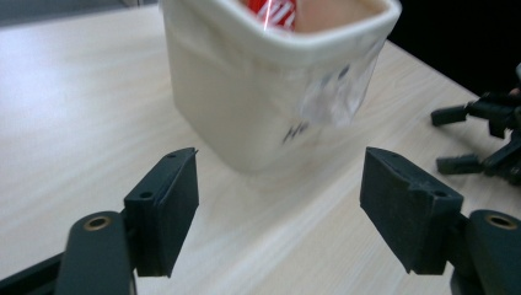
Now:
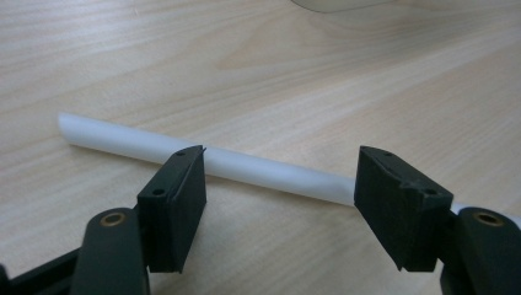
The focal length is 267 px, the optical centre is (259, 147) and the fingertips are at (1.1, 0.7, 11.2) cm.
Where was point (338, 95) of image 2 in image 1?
[274, 244]
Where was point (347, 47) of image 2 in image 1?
[275, 199]
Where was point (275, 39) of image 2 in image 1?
[227, 210]
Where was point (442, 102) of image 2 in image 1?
[343, 225]
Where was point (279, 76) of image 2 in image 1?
[234, 242]
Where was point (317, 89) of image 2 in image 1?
[260, 244]
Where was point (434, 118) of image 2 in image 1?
[339, 241]
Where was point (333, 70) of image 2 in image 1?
[268, 224]
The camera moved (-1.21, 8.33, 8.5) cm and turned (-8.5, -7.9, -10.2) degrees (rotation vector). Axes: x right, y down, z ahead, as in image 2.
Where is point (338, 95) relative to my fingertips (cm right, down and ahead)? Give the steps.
Same point in image 1: (274, 244)
Lens distortion: small
Corrected for the turn = (274, 244) rotated by (8.5, 7.9, 10.2) degrees = (296, 207)
Parallax in y = 207 - 95 = 112 px
Pixels from centre = 207 - 147 = 60 px
Depth = (focal length * move down - pixels from centre * move ahead) / parallax = (267 * 8.33 - 60 * 8.5) / 112 = (2224.11 - 510) / 112 = 1714.11 / 112 = 15.3 cm
Right of the camera = (x - centre x) * depth / focal length = (338 - 259) * 15.3 / 267 = 4.5 cm
Down from the camera = (y - centre y) * depth / focal length = (95 - 147) * 15.3 / 267 = -3.0 cm
From the fingertips = (right, down, depth) - fingertips = (4.5, -3.0, 15.3) - (1.1, 0.7, 11.2) = (3.4, -3.7, 4.1) cm
Between the fingers? no
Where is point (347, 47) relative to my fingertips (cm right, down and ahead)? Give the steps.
Same point in image 1: (275, 199)
Lens distortion: small
Corrected for the turn = (275, 199) rotated by (8.5, 7.9, 10.2) degrees = (306, 165)
Parallax in y = 165 - 47 = 118 px
Pixels from centre = 165 - 147 = 18 px
Depth = (focal length * move down - pixels from centre * move ahead) / parallax = (267 * 8.33 - 18 * 8.5) / 118 = (2224.11 - 153) / 118 = 2071.11 / 118 = 17.6 cm
Right of the camera = (x - centre x) * depth / focal length = (347 - 259) * 17.6 / 267 = 5.8 cm
Down from the camera = (y - centre y) * depth / focal length = (47 - 147) * 17.6 / 267 = -6.6 cm
From the fingertips = (right, down, depth) - fingertips = (5.8, -6.6, 17.6) - (1.1, 0.7, 11.2) = (4.7, -7.3, 6.4) cm
Between the fingers? no
